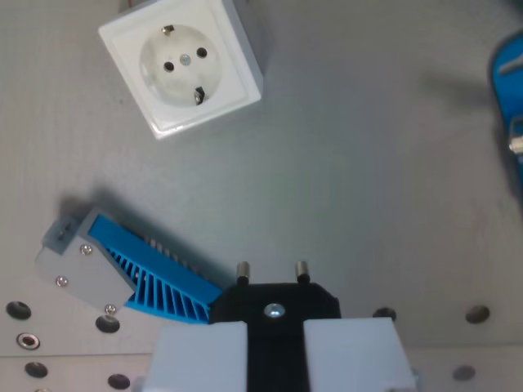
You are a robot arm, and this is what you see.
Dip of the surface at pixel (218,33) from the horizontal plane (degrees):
6 deg
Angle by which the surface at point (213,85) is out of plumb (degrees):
22 deg
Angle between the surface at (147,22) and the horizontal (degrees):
20 deg
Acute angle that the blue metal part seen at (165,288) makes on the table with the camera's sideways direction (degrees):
40 deg
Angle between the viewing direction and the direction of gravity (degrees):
26 deg
